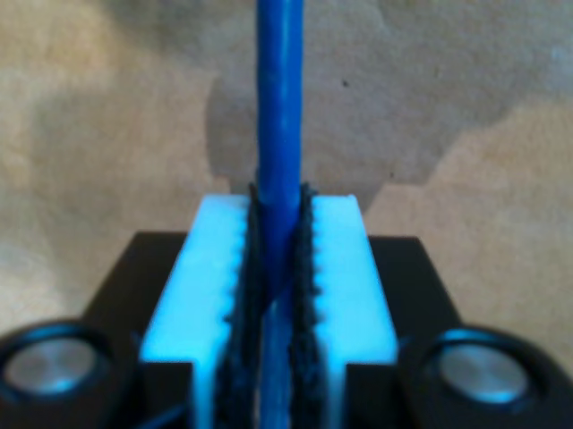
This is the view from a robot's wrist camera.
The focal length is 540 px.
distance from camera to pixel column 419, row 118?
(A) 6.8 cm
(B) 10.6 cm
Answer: (B) 10.6 cm
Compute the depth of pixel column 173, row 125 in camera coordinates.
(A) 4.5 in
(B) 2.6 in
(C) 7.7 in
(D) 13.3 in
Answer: (A) 4.5 in
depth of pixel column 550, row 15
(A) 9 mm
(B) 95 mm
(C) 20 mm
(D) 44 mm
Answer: (B) 95 mm
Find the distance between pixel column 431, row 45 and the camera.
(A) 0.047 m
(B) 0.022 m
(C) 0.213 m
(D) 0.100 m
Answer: (D) 0.100 m
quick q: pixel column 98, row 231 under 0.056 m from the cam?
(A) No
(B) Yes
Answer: (A) No
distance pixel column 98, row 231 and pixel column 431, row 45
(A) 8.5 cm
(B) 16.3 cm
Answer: (A) 8.5 cm
